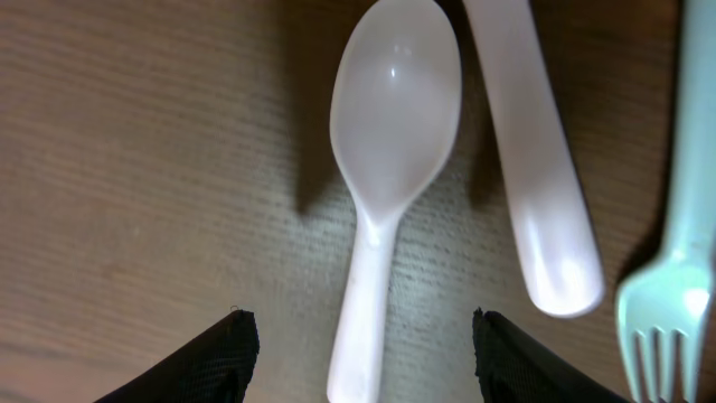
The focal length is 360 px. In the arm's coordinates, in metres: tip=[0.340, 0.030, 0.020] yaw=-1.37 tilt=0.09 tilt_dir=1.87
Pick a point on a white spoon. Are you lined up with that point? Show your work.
White spoon: pixel (398, 80)
Going straight down, the gripper lands at: (365, 261)
Error right in the picture ≈ 0.007 m
Error up in the picture ≈ 0.061 m
Picture right, in the arm's axes = (cos(yaw), sin(yaw)) = (cos(-1.37), sin(-1.37)) = (0.199, -0.980)
Picture up, in the arm's axes = (-sin(yaw), cos(yaw)) = (0.980, 0.199)
Move = error right × picture right + error up × picture up = 0.007 × (0.199, -0.980) + 0.061 × (0.980, 0.199) = (0.061, 0.005) m
New position = tip + move = (0.340, 0.030) + (0.061, 0.005) = (0.401, 0.035) m
Length of the move = √(0.061² + 0.005²) = 0.061 m
Lined up (within 0.02 m)? 0.061 ≥ 0.02, so no
